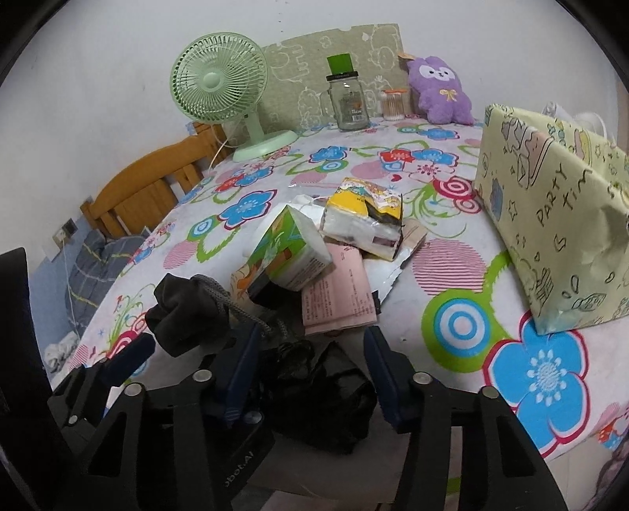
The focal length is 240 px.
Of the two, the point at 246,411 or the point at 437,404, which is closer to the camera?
the point at 437,404

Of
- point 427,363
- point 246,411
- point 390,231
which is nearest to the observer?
point 246,411

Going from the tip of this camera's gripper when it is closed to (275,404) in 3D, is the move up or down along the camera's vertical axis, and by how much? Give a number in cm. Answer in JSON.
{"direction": "down", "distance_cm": 2.1}

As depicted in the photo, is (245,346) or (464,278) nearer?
(245,346)

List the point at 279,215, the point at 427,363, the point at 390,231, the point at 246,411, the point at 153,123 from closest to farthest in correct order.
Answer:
the point at 246,411 → the point at 427,363 → the point at 390,231 → the point at 279,215 → the point at 153,123

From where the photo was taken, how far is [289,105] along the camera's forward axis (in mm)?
556

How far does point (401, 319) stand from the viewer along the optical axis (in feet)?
0.445

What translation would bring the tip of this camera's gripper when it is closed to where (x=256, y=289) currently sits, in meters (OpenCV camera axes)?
(-0.033, -0.025, 0.003)

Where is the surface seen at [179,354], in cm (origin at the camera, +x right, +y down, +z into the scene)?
(-9.0, 5.7, 13.9)

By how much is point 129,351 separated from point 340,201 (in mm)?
174

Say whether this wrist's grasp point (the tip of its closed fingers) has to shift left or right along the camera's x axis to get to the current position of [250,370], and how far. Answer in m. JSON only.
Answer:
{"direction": "left", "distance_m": 0.026}

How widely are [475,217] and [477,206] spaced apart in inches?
0.80

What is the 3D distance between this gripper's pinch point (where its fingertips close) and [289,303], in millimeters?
27

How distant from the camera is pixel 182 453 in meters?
0.041

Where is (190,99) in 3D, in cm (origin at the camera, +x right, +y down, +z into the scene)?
(-25.5, -35.5, 36.5)

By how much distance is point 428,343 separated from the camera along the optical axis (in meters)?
0.119

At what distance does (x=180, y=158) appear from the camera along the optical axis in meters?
0.644

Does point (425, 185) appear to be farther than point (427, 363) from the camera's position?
Yes

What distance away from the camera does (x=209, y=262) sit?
0.236 meters

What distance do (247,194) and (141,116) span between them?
0.677 m

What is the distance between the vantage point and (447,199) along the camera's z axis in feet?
0.678

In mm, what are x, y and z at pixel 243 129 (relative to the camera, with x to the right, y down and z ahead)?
(-203, -415, 612)

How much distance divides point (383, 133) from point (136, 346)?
50.1 centimetres

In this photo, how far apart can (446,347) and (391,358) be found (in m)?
0.051

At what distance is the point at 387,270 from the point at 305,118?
611 mm

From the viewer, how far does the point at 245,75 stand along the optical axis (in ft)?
1.117

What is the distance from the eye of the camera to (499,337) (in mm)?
105
